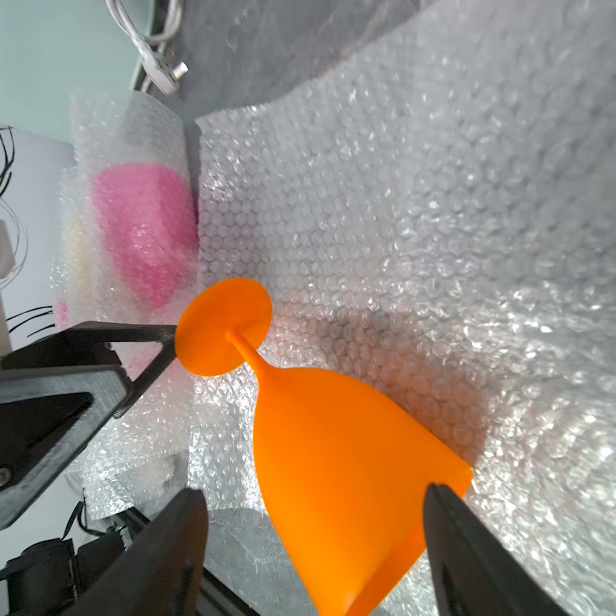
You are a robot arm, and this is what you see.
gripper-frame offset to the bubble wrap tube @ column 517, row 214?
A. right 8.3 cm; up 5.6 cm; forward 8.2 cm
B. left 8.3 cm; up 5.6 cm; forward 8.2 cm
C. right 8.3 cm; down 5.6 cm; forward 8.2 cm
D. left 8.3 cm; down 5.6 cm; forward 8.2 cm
A. right 8.3 cm; up 5.6 cm; forward 8.2 cm
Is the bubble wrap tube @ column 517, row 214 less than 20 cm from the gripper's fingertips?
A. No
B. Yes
B. Yes
